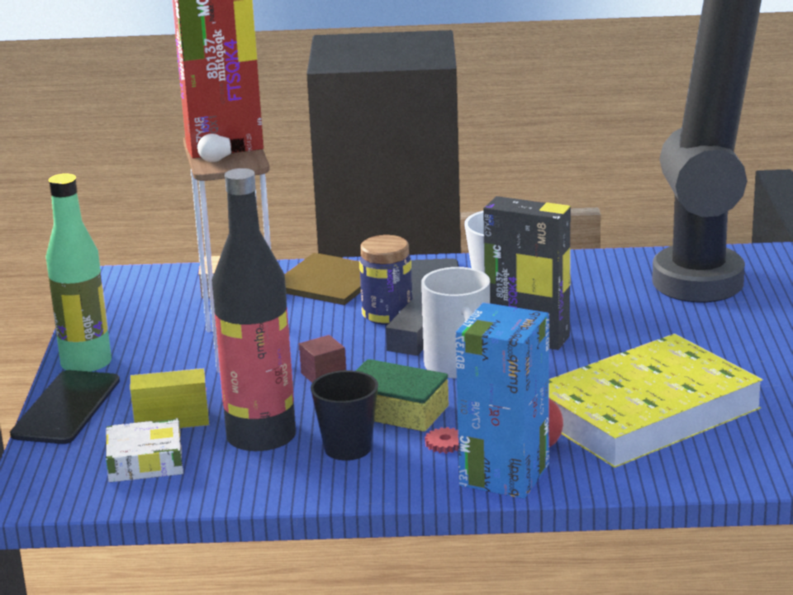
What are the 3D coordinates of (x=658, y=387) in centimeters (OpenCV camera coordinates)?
(28.2, 9.7, 182.2)

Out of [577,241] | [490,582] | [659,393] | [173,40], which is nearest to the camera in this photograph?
[659,393]

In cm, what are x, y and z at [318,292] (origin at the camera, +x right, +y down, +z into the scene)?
(-9.8, -0.6, 213.7)

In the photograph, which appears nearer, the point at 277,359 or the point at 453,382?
the point at 277,359

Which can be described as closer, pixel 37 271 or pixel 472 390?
pixel 472 390

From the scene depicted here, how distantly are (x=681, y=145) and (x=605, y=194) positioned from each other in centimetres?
272.6

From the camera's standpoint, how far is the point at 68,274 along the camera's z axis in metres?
1.931

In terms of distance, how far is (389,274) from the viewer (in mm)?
2033

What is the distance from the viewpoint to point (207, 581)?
312.2 cm

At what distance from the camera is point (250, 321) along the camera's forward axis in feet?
5.701

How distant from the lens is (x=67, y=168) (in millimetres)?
5122

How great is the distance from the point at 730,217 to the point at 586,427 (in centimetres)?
291.4

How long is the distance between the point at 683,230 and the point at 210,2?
65.1 centimetres

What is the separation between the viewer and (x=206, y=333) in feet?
6.778

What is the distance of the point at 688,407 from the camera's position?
1.780 metres

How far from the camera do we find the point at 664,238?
4469 millimetres

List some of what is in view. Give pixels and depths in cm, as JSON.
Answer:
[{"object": "jar", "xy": [385, 278], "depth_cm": 203.5}, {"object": "block", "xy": [321, 357], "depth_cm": 191.8}]

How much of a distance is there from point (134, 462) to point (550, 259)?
1.744 feet
